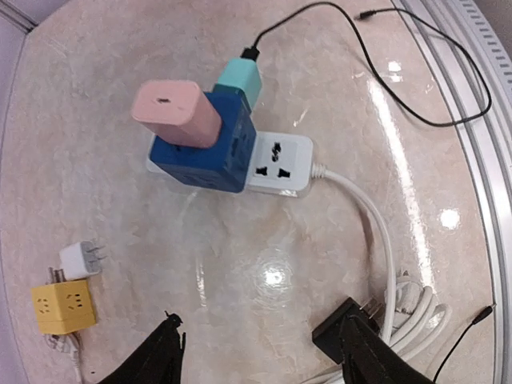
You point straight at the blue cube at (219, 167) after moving 0.025 m to the left and 0.022 m up.
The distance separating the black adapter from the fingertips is 0.147 m.
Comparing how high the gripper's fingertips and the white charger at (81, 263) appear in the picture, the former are lower.
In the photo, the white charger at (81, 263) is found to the left of the gripper.
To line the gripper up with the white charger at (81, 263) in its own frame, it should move 0.202 m to the left and 0.107 m down.
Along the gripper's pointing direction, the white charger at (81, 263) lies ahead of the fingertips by 0.150 m.
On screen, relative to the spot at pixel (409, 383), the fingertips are higher.
